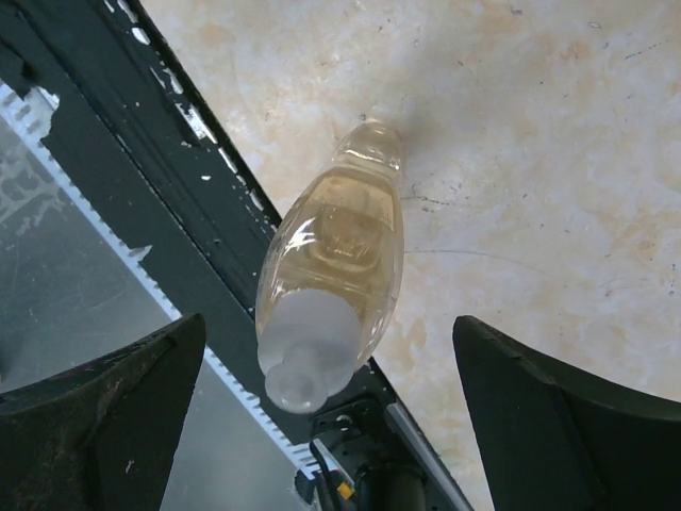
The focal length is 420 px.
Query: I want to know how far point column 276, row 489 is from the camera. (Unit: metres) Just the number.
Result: 0.435
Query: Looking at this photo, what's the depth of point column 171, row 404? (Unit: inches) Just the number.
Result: 4.7
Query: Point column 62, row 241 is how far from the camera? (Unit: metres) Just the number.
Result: 0.333
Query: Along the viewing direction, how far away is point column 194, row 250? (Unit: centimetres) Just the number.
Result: 31.8
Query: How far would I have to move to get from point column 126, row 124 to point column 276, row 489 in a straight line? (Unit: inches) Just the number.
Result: 14.8
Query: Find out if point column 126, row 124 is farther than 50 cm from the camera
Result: no
